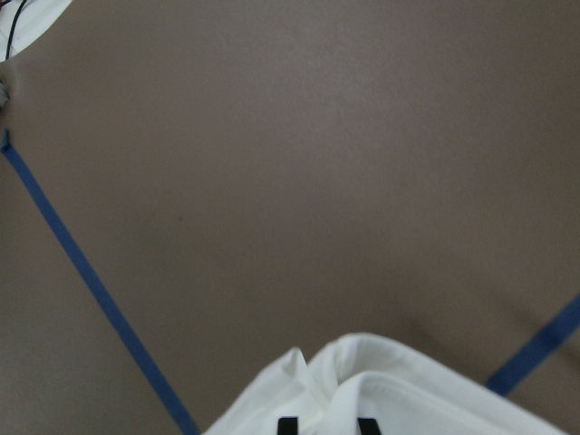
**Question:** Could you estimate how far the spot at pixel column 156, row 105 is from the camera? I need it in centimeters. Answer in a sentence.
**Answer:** The spot at pixel column 156, row 105 has a depth from the camera of 29.5 centimeters.

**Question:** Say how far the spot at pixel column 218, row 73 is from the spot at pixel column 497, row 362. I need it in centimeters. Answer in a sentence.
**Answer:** The spot at pixel column 218, row 73 and the spot at pixel column 497, row 362 are 23.8 centimeters apart.

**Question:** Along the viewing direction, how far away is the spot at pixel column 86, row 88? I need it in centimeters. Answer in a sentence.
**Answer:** Along the camera's viewing axis, the spot at pixel column 86, row 88 is 32.2 centimeters out.

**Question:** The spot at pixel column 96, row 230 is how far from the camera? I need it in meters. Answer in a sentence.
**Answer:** The spot at pixel column 96, row 230 is at a depth of 0.292 meters.

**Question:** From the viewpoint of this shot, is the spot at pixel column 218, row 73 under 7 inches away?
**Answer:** No.

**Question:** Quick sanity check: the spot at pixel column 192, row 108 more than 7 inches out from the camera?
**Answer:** Yes.

